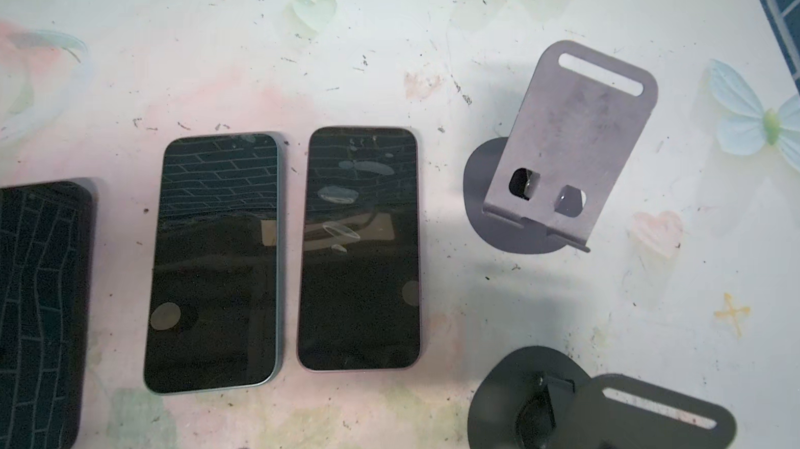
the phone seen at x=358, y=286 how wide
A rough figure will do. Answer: around 7 cm
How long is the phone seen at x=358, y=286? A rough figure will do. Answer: around 15 cm
